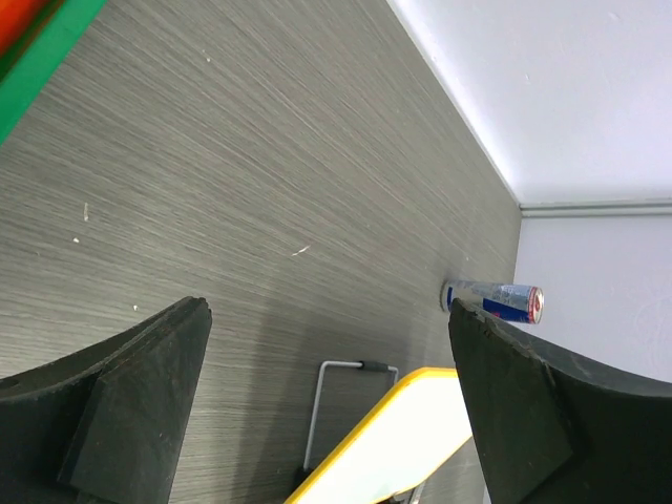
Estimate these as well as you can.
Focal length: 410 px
Q: Say the depth of the spot at pixel (54, 45).
a. 273 mm b. 659 mm c. 424 mm d. 175 mm
A: d. 175 mm
Q: Let me know the depth of the spot at pixel (538, 137).
a. 2118 mm b. 1234 mm c. 419 mm d. 719 mm
A: d. 719 mm
Q: What distance is the spot at pixel (414, 86) from the camera at?
a. 303 mm b. 543 mm
A: b. 543 mm
